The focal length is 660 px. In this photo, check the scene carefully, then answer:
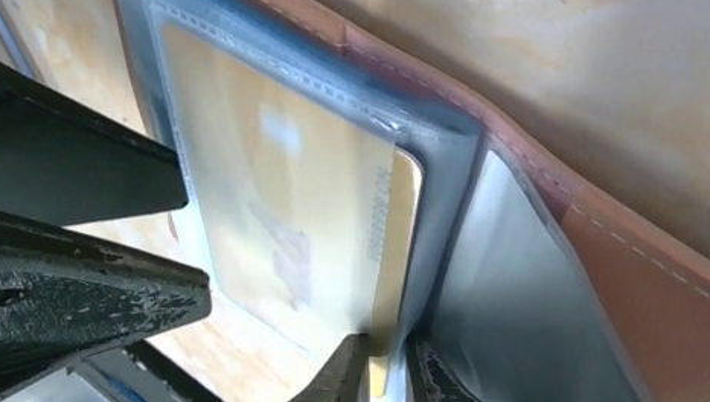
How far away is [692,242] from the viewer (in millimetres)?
85

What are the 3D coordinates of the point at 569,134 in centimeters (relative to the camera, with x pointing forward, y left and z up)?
(9.0, -3.0, 0.9)

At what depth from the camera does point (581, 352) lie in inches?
3.94

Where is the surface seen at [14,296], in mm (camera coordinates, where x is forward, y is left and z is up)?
(112, 56, -16)

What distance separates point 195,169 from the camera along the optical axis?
147 mm

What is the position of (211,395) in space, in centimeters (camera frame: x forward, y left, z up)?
(31.2, 6.8, -9.2)

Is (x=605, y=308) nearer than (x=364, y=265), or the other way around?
(x=605, y=308)

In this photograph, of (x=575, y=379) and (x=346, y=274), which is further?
(x=346, y=274)

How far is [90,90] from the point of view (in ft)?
0.624

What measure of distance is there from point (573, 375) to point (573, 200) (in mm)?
31

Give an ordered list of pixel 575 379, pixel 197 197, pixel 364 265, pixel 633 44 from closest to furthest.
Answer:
pixel 633 44, pixel 575 379, pixel 364 265, pixel 197 197

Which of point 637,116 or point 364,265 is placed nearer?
point 637,116

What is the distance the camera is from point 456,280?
116mm

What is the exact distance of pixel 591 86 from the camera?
84 mm

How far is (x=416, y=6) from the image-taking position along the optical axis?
0.315ft

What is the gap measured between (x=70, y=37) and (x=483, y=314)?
0.131 meters

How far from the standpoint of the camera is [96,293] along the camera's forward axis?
4.68 inches

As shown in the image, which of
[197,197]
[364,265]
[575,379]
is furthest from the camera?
[197,197]

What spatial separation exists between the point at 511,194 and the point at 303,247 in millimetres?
53

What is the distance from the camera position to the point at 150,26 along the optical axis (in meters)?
0.124

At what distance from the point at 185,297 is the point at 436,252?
52 mm

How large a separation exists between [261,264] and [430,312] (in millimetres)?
45

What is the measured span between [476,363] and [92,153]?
8.8 cm
